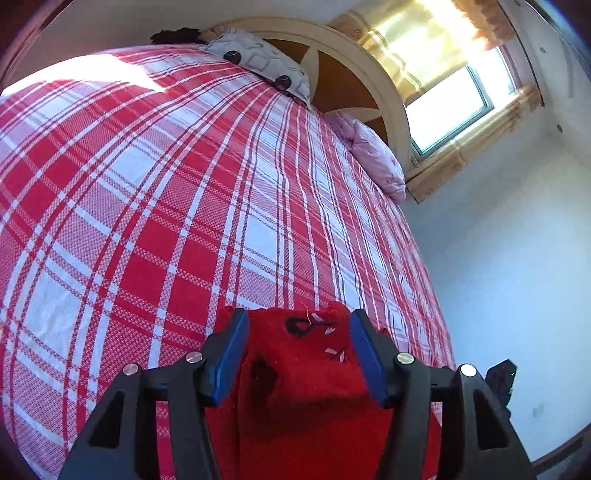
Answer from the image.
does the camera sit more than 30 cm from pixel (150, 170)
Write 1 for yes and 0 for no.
0
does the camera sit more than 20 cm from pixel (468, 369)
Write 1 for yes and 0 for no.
0
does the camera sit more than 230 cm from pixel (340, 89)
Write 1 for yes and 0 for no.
0
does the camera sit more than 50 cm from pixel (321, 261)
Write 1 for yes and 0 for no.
0
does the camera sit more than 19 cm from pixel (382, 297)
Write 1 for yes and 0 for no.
1
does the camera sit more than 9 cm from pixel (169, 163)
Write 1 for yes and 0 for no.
1
